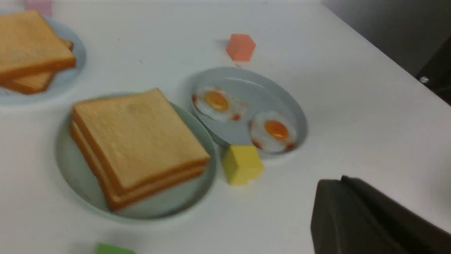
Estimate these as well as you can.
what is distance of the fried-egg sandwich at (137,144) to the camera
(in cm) Roughly 37.5 centimeters from the viewpoint.
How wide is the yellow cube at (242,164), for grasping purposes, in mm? roughly 47 millimeters
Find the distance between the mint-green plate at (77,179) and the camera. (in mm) About 368 millimeters.
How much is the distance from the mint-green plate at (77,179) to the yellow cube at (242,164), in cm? It's about 18.4 centimeters.
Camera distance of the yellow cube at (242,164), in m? About 0.417 meters from the camera.
